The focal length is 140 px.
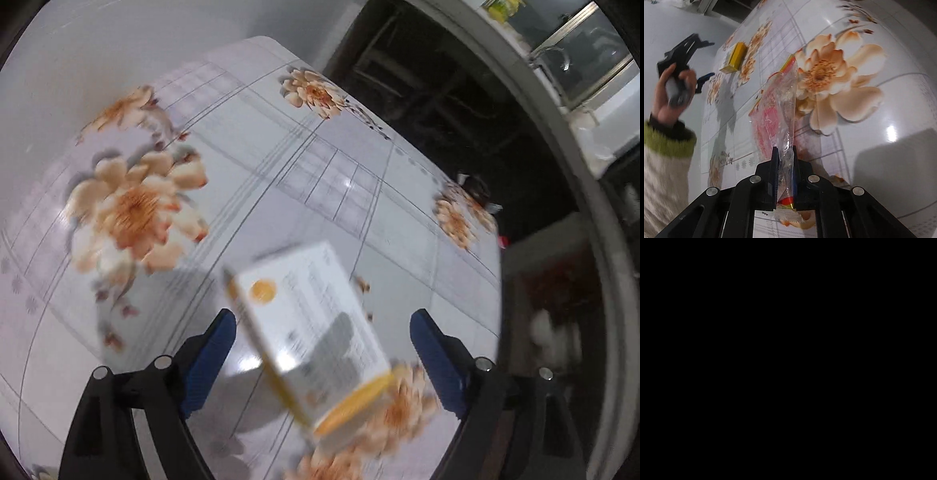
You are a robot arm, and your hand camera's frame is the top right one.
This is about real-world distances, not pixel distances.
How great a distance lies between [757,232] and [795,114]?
0.586 ft

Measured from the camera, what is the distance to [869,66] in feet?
0.322

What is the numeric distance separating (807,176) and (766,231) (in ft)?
0.431

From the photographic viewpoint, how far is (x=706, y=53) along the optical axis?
0.652 meters

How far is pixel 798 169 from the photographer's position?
0.303 ft

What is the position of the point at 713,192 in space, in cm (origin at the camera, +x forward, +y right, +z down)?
(6.4, -4.3, 4.2)

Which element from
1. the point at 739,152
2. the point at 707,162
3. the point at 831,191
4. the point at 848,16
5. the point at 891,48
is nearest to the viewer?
the point at 831,191

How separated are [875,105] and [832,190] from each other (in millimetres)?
67

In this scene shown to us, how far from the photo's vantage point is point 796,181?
0.271 ft

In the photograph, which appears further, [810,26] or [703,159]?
[703,159]

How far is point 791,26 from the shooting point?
19.9cm

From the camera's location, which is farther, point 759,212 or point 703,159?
point 703,159

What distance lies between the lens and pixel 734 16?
2.965 feet

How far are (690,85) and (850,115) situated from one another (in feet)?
0.811

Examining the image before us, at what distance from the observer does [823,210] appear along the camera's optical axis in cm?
5.6

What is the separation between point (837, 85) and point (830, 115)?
0.027 m

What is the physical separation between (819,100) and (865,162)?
7.0 cm

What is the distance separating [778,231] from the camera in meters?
0.130

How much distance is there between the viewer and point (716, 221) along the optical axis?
5.2 cm

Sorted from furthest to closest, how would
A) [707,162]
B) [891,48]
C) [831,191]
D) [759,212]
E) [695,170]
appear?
[695,170] > [707,162] > [759,212] > [891,48] > [831,191]

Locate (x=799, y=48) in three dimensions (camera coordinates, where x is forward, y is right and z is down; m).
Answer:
(0.169, 0.012, -0.091)

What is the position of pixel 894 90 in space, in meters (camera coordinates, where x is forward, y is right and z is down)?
(0.083, 0.076, -0.020)

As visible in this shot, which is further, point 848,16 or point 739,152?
point 739,152
